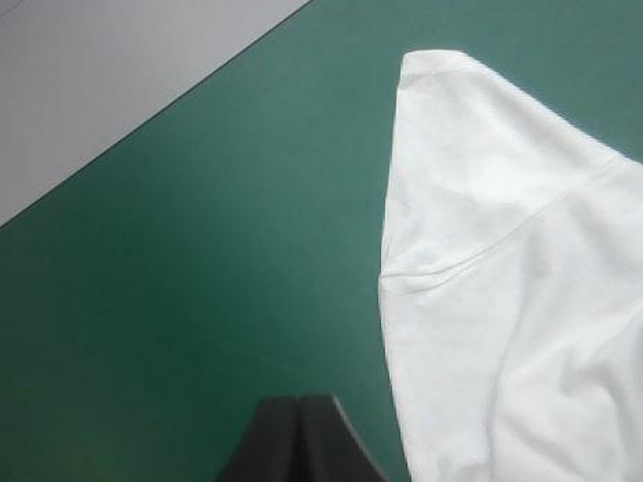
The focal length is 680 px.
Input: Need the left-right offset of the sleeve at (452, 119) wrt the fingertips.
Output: 0.117 meters to the right
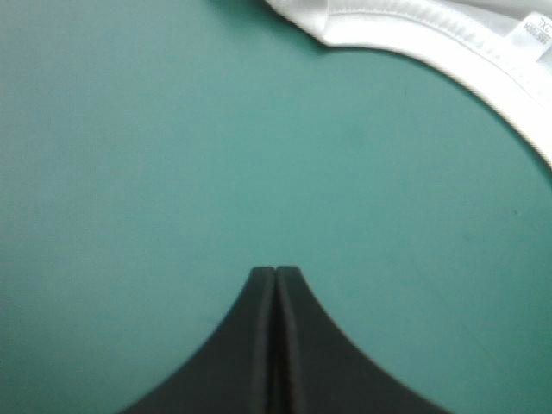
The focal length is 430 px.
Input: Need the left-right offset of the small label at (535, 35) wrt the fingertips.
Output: 0.106 meters to the right
